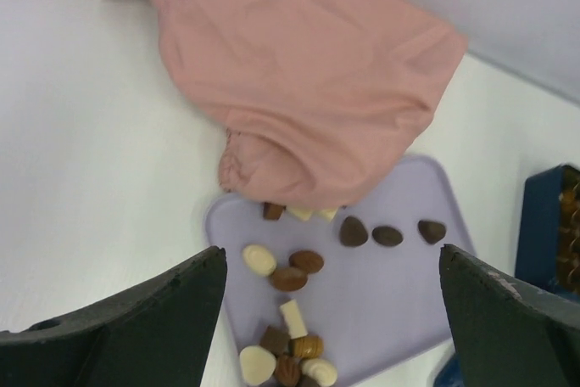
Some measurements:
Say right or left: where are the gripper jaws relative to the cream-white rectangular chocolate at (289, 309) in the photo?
Right
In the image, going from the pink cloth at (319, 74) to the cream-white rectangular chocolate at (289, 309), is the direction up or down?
Down
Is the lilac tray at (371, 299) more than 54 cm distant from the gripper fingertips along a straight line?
No
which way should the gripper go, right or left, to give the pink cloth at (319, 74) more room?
Right
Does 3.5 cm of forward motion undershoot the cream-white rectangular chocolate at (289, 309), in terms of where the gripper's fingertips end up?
Yes
